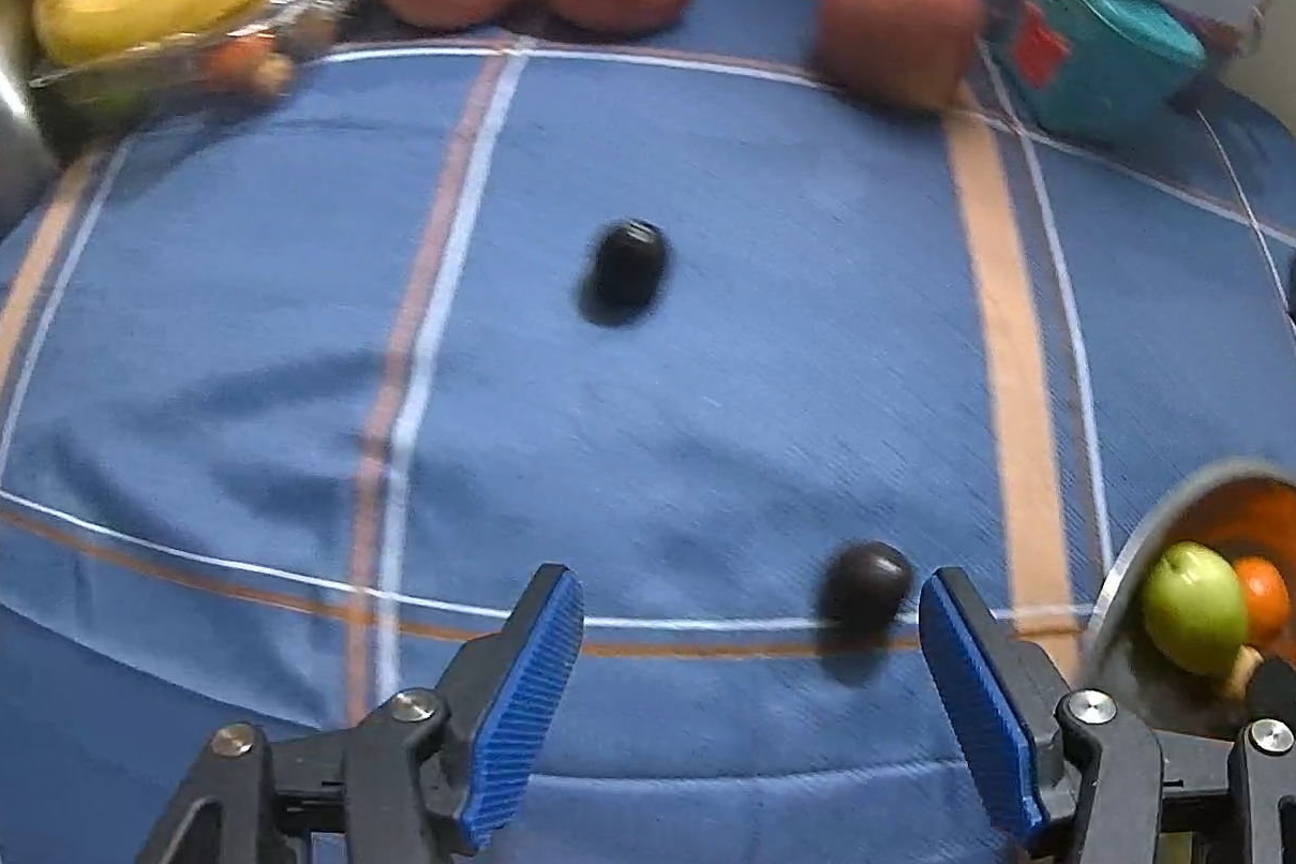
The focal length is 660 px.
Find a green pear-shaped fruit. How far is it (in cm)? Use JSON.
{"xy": [1194, 601], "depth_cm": 17.2}
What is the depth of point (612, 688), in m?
0.16
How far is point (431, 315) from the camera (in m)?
0.19
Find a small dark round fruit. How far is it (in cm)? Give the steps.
Pixel: (867, 582)
Opposite edges: (827, 566), (901, 606)
Size in pixels = √((901 − 827)² + (606 − 566)²) = 84 px
Actual size ≈ 2.3 cm
Depth = focal length × actual size / size in pixels = 660 × 2.3 / 84 = 18.1 cm
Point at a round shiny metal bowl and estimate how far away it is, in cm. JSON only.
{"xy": [1236, 505], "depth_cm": 20.3}
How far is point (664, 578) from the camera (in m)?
0.18
